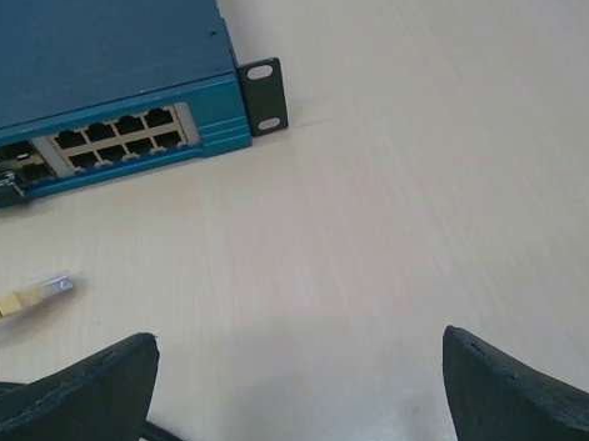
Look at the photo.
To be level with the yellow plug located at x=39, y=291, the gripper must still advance 50 millimetres.
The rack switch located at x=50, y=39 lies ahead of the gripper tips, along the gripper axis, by 162 millimetres.
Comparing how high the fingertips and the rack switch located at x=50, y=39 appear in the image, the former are lower.
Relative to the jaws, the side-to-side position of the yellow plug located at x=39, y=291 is 112 millimetres to the left.
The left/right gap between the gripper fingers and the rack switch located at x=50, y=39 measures 123 millimetres to the left.
